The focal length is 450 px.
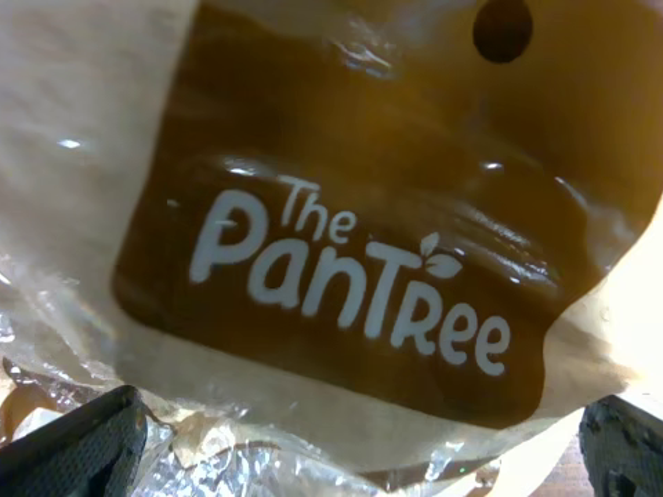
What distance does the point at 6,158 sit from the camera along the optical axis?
0.087 meters

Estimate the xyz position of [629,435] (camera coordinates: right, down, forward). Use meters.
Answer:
(0.052, 0.033, 0.075)

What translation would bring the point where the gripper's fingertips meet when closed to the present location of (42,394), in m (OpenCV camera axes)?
(-0.073, -0.001, 0.014)

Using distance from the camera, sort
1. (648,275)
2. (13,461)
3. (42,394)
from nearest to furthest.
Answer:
(13,461) → (648,275) → (42,394)

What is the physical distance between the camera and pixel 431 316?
82mm

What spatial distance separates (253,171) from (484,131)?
0.042m

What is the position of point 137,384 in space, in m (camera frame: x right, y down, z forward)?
(-0.039, 0.028, 0.093)

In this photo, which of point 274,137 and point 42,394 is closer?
point 274,137

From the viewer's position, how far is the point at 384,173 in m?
0.080

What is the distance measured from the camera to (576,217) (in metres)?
0.081

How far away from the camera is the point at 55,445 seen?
0.072m

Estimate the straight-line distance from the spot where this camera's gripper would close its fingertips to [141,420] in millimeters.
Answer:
46

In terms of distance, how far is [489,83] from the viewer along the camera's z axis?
0.075 meters

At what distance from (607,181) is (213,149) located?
72 mm

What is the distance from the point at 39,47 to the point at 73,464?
7.0 cm

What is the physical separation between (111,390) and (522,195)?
0.094 m

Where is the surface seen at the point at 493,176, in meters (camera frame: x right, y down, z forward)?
(0.029, -0.013, 0.079)

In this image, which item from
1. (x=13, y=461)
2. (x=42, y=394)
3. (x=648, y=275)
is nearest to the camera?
(x=13, y=461)

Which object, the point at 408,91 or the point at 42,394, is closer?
the point at 408,91

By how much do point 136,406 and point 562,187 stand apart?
0.094m

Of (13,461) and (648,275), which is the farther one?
(648,275)

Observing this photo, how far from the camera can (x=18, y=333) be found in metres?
0.099

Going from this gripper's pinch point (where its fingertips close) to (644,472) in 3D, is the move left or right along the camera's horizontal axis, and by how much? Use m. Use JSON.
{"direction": "right", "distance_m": 0.046}

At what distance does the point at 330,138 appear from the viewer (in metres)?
0.080

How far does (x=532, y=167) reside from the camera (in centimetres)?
7.9

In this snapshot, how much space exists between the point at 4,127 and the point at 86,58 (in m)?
0.021
